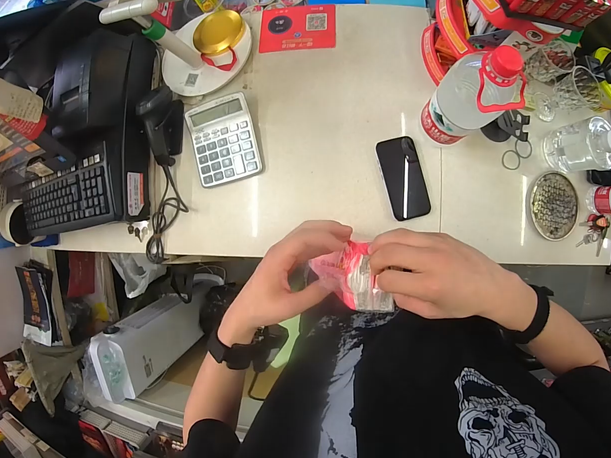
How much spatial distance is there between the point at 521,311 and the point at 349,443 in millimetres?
213

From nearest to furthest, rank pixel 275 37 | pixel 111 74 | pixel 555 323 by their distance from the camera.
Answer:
pixel 555 323 < pixel 111 74 < pixel 275 37

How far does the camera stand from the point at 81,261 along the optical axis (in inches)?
37.23

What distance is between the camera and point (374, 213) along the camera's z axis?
1.858ft

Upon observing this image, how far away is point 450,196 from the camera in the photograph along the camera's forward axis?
551 mm

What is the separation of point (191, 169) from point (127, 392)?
72.8 centimetres

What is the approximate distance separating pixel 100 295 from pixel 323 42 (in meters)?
1.173

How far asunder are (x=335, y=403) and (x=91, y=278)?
46.30 inches

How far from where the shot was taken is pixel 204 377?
32.9 cm

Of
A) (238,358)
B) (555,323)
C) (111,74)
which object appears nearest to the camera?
(555,323)

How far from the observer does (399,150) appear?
0.548m

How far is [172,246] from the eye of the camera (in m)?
0.641

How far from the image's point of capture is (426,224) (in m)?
0.558

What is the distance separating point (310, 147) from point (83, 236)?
2.280ft

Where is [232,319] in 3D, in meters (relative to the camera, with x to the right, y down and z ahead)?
(-0.081, 0.099, 0.324)

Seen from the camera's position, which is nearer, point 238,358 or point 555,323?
point 555,323

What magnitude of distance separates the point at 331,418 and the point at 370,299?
13.2cm

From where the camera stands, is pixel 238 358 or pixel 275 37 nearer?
pixel 238 358

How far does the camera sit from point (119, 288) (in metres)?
1.083

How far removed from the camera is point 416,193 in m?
0.551

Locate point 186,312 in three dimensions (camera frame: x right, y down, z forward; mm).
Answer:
(-498, 341, 1190)

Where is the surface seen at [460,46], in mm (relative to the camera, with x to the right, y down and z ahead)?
(234, -290, 375)
